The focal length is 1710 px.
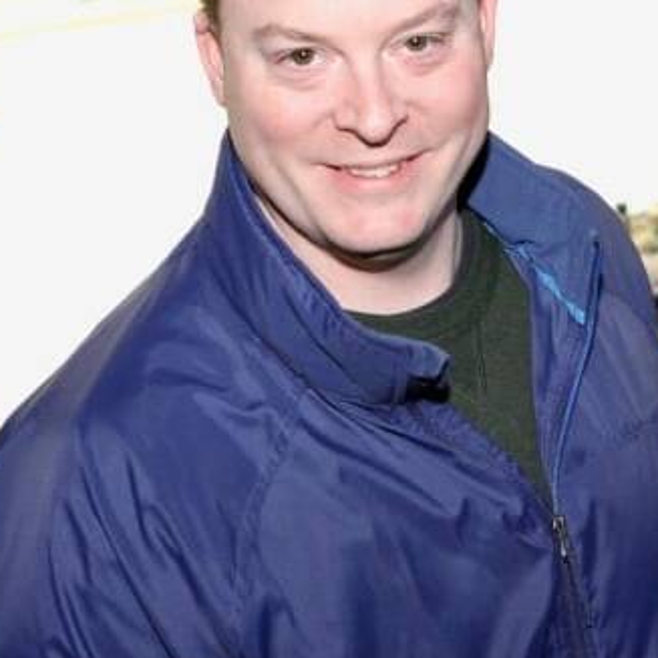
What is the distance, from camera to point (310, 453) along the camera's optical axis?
4.63 ft

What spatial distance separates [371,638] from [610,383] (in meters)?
0.37

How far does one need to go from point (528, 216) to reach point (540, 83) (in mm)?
14204

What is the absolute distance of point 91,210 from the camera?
42.6 ft

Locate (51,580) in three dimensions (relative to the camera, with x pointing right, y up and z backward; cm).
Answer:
(-22, -20, -136)

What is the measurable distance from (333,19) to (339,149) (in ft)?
0.37

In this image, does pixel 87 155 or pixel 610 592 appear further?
pixel 87 155

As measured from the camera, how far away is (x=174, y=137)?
1415 cm

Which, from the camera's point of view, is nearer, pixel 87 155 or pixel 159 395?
pixel 159 395

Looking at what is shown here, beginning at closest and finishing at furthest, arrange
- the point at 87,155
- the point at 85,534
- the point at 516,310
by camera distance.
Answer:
the point at 85,534, the point at 516,310, the point at 87,155

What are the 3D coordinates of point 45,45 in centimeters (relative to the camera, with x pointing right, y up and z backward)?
(-256, 257, -1569)

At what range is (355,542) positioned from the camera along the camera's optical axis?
141cm

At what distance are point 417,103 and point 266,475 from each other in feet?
1.12

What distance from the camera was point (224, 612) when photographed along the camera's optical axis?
54.3 inches

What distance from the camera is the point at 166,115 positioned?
1440cm

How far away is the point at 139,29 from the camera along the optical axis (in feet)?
52.6

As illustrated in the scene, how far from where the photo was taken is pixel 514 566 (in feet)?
4.78

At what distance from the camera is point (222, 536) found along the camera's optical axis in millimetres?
1381

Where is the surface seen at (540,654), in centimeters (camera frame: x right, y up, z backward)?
(18, -28, -147)

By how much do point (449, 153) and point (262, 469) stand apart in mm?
330

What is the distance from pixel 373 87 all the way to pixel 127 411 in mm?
334

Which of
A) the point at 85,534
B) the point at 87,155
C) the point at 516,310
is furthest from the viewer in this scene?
the point at 87,155

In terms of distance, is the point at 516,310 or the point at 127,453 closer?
the point at 127,453
